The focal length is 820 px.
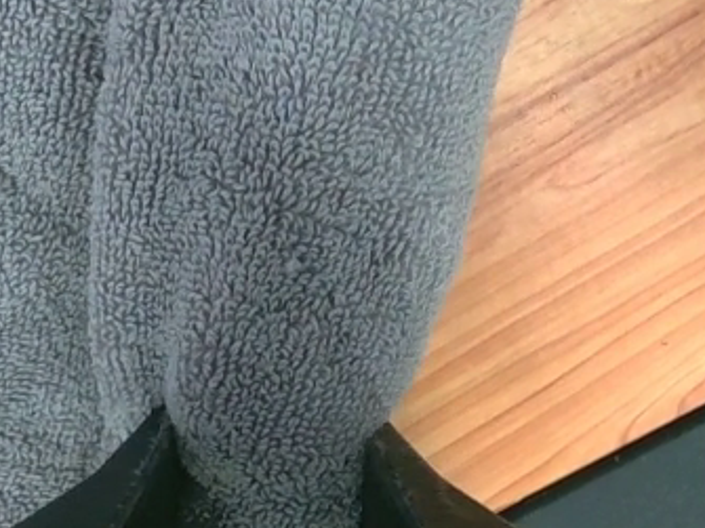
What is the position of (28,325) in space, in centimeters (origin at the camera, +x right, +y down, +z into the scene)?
(-5.4, 1.0, 13.1)

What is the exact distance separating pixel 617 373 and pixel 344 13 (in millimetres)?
87

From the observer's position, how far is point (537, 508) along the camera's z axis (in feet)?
0.540

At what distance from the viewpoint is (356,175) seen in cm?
11.9

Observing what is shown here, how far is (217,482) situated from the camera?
0.129 metres

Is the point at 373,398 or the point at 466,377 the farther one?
the point at 466,377

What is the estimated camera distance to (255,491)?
0.129 meters

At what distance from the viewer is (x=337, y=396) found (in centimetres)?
12.6

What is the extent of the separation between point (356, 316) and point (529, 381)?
0.049m

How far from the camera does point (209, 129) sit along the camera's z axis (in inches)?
4.66

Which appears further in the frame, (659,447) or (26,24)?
(659,447)

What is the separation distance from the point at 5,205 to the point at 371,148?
5.7 cm

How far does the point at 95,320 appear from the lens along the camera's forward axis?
13.0 centimetres

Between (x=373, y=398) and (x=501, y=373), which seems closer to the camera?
(x=373, y=398)

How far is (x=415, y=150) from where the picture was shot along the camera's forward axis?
0.397 feet

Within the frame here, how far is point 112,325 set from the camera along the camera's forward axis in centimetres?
12.8

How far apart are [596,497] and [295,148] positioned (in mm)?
96

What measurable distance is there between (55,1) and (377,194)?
0.179 ft

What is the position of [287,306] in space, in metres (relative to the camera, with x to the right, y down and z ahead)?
(-0.010, 0.006, 0.122)

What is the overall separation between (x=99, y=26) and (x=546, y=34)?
0.073 metres

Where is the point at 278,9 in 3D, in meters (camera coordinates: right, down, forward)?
(-0.010, -0.035, 0.115)
